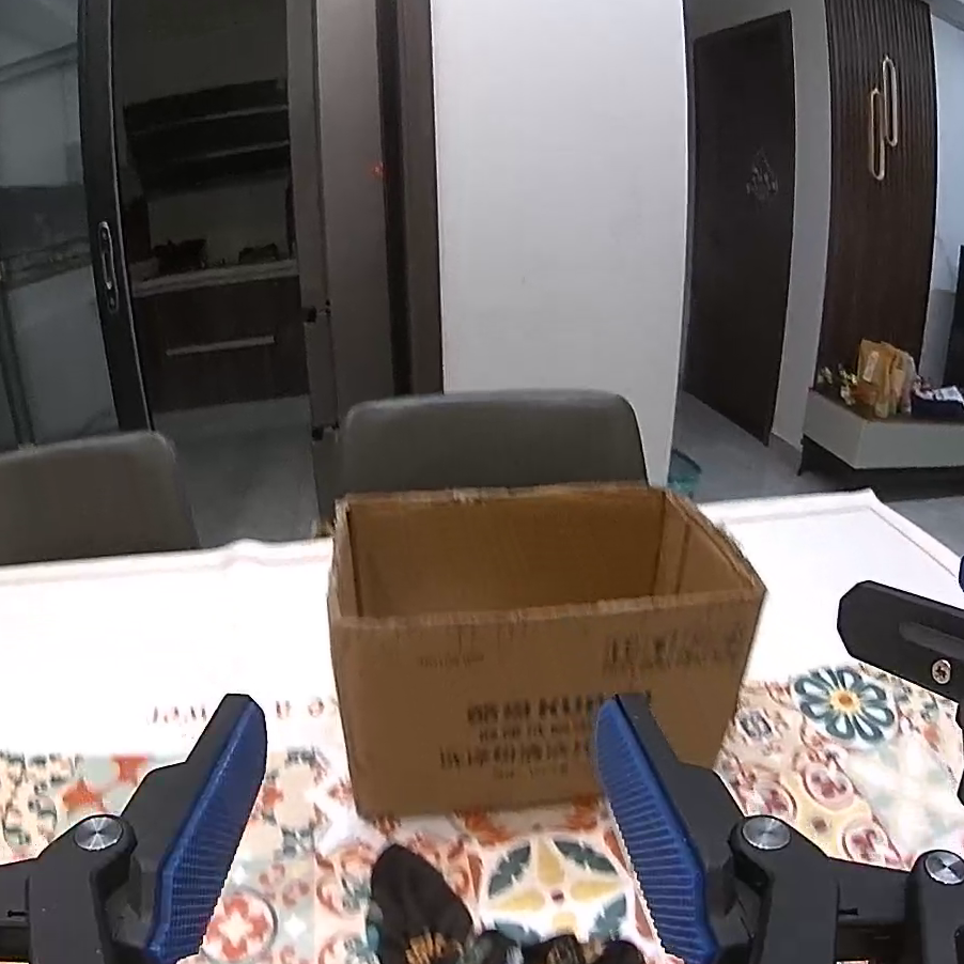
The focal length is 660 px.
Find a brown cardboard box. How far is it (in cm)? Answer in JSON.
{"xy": [488, 619], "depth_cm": 30.9}
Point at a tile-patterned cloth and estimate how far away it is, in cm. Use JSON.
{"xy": [851, 753], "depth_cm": 38.9}
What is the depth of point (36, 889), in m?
0.062
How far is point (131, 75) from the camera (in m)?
2.561
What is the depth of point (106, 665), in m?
0.517
